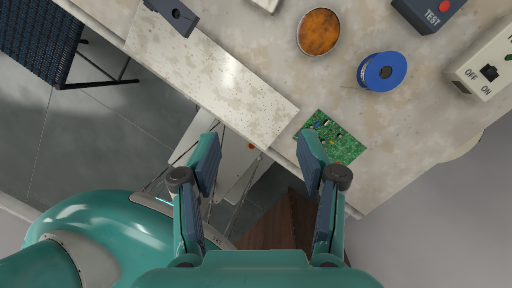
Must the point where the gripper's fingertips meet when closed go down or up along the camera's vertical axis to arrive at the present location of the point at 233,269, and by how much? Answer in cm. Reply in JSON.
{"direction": "down", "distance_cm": 3.0}

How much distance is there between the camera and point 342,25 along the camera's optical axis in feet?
0.889

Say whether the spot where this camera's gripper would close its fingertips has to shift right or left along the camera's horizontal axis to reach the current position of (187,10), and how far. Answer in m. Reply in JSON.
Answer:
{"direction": "left", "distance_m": 0.082}

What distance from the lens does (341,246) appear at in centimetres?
7.4

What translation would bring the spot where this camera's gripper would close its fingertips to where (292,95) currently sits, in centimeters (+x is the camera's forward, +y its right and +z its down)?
(17.9, 6.1, -8.9)

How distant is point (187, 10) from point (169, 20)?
0.026 metres

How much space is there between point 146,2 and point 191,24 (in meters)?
0.060

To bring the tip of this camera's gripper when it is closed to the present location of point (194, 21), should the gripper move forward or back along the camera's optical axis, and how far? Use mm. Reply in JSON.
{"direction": "forward", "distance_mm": 83}

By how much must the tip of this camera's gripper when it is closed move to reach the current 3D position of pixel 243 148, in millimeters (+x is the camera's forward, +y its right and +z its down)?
(823, -67, 18)

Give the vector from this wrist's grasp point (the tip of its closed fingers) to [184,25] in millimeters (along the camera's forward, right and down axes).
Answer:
(83, -87, -148)

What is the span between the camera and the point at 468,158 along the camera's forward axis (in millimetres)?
841

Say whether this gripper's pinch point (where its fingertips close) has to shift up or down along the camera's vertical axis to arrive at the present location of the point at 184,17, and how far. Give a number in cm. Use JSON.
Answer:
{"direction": "up", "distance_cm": 15.9}

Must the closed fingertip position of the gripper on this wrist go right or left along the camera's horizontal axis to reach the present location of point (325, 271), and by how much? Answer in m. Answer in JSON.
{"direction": "right", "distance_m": 0.017}

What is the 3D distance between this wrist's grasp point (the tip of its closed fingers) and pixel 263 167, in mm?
937

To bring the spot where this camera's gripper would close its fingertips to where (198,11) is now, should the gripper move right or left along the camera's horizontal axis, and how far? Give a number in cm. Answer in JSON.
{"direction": "left", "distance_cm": 9.0}

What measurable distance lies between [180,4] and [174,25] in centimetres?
2.3

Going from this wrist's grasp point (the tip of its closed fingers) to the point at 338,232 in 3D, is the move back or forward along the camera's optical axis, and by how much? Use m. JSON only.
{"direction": "back", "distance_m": 0.059}

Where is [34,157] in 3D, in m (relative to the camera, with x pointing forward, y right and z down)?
(1.401, -1.696, 0.103)

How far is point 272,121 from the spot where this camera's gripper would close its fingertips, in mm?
199

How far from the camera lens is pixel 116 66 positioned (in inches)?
42.53
